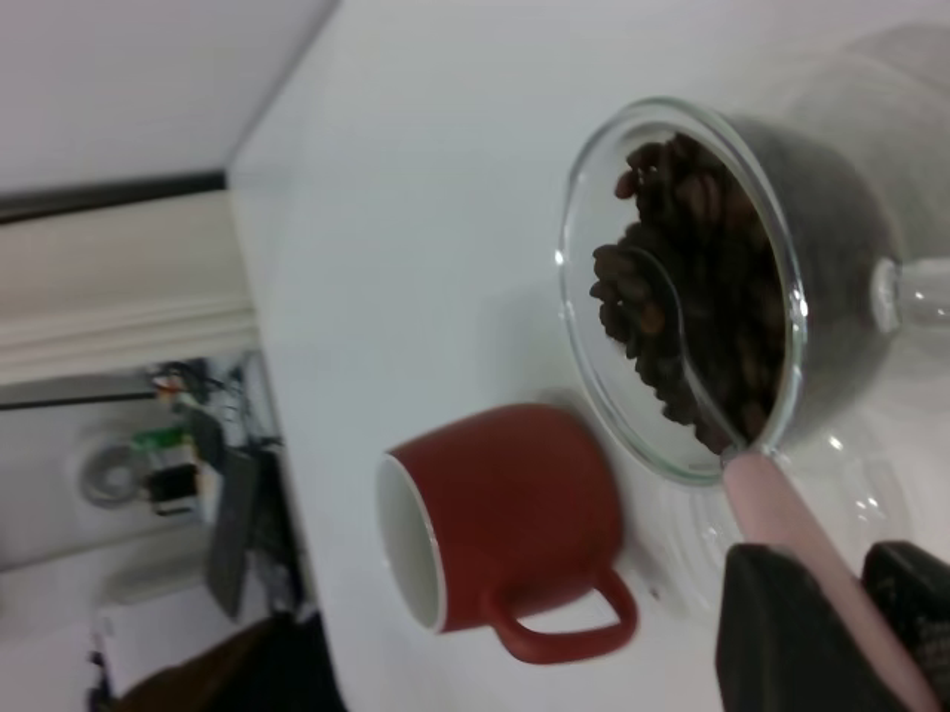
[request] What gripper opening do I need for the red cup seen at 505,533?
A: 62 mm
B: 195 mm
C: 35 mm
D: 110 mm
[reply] D: 110 mm
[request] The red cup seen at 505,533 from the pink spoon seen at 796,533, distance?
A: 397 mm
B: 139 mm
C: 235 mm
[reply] C: 235 mm
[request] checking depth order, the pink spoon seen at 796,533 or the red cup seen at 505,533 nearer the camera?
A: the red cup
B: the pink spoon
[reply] B: the pink spoon
